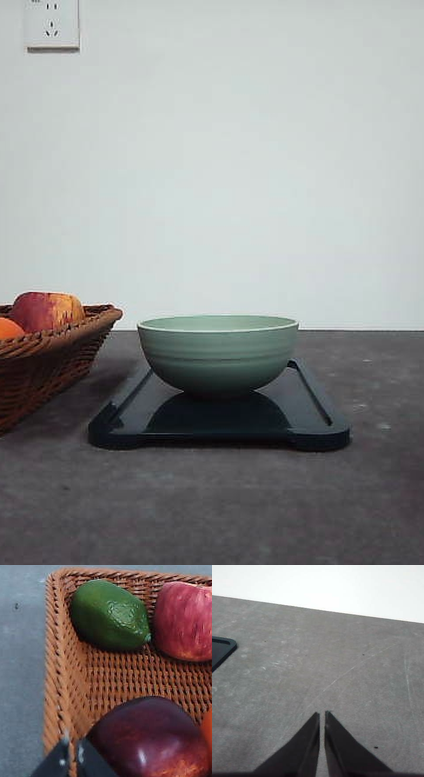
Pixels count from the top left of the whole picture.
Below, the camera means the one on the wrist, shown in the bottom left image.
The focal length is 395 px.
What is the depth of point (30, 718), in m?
0.305
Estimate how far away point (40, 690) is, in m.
0.335
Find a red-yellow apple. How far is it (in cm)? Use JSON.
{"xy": [194, 620], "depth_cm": 33.0}
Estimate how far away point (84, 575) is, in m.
0.400
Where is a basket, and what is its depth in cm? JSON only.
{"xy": [61, 701], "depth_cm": 22.3}
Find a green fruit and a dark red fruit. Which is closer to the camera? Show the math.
Green fruit: at (110, 615), depth ≈ 34.6 cm
Dark red fruit: at (153, 748), depth ≈ 19.7 cm
Depths: 19.7 < 34.6
Answer: dark red fruit
